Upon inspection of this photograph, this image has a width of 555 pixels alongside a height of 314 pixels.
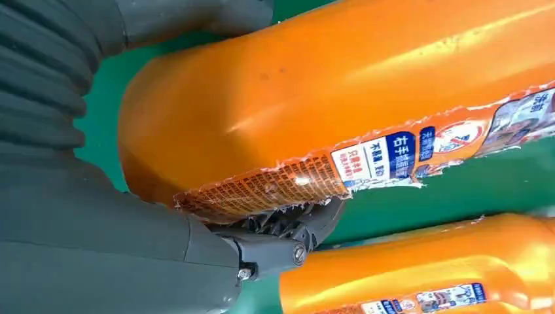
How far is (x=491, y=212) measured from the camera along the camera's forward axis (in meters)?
0.191

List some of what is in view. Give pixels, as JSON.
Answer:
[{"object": "bottle", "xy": [341, 98]}]

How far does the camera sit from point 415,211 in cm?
19.4

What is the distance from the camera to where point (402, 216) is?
200 millimetres
